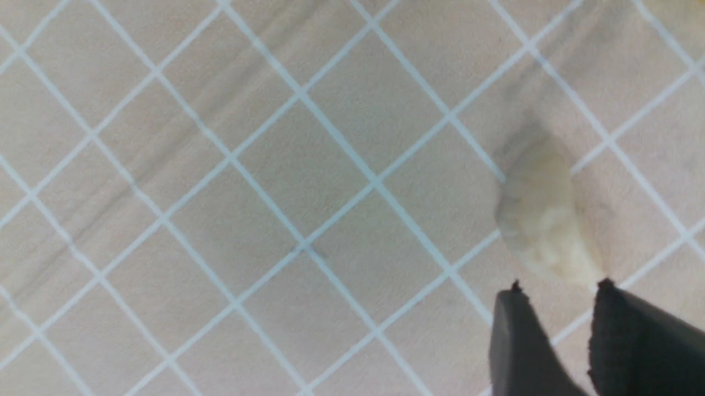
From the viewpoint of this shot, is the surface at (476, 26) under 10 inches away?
yep

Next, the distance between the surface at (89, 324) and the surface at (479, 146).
approx. 7.5 inches

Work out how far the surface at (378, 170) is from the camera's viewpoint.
approx. 8.3 inches

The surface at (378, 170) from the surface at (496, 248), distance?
approx. 2.3 inches

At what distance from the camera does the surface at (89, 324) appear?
approx. 8.9 inches

